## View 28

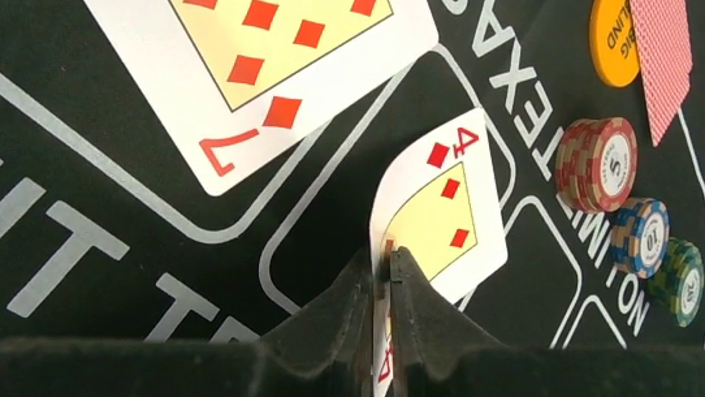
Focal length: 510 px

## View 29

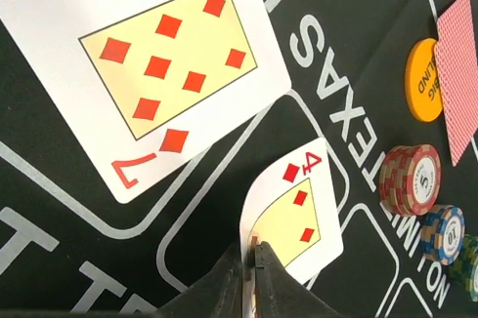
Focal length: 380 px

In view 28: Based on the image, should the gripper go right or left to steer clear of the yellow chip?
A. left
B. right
A
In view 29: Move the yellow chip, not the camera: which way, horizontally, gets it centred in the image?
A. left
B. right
A
